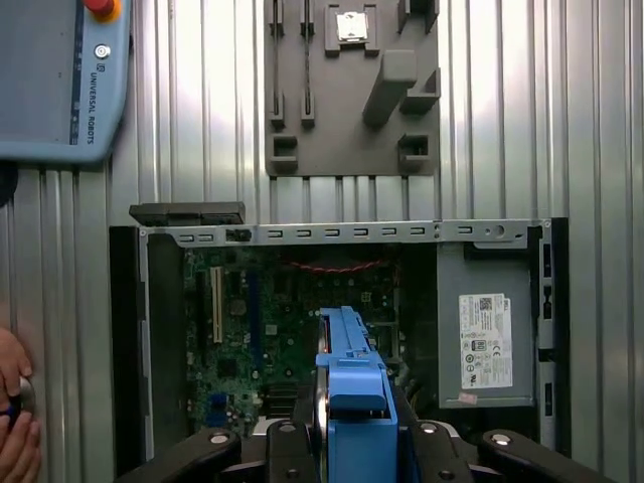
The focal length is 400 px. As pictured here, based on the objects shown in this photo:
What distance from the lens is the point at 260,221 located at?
476 mm

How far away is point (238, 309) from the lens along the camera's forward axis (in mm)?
459

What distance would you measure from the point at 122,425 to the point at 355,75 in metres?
0.424

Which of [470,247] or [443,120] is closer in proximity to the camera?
[470,247]

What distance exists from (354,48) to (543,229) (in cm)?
30.1

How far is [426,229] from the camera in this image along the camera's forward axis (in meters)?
0.307

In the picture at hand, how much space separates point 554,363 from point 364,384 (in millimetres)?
267

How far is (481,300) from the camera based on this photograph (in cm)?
32.4

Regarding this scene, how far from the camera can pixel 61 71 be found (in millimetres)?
442

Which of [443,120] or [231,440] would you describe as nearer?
[231,440]

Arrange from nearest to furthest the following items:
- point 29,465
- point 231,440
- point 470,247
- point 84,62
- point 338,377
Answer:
point 231,440 < point 338,377 < point 470,247 < point 84,62 < point 29,465

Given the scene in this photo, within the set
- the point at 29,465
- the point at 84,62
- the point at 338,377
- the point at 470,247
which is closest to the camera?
the point at 338,377

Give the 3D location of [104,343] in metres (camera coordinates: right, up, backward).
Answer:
(-0.266, -0.118, -0.481)

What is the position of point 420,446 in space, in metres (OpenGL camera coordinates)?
(0.024, -0.050, -0.099)

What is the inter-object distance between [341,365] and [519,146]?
44.9 cm

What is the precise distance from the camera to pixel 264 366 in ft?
1.532

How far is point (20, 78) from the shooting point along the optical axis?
1.455 feet

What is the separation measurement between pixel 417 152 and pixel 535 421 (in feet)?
0.968

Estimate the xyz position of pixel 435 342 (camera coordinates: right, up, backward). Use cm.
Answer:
(9.5, -8.0, -33.3)

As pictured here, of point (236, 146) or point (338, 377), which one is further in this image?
point (236, 146)

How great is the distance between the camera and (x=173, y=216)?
321 millimetres

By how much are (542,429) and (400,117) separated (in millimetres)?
349

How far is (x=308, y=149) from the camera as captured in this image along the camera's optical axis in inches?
18.46
